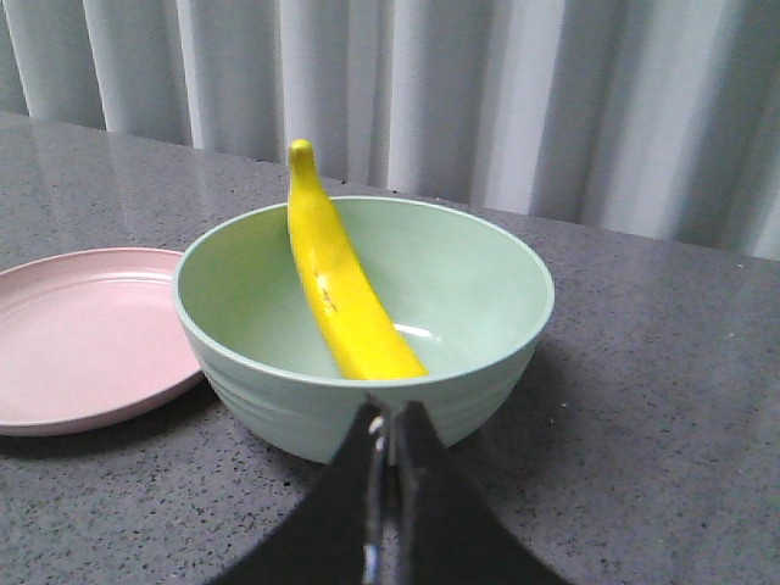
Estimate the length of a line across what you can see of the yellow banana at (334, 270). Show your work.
True size ≈ 3.8 cm
Edges: (302, 287), (358, 259)
Size in pixels = √((358 − 302)² + (287 − 259)²) = 63 px
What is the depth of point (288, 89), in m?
0.695
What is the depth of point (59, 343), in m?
0.395
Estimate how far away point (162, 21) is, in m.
0.751
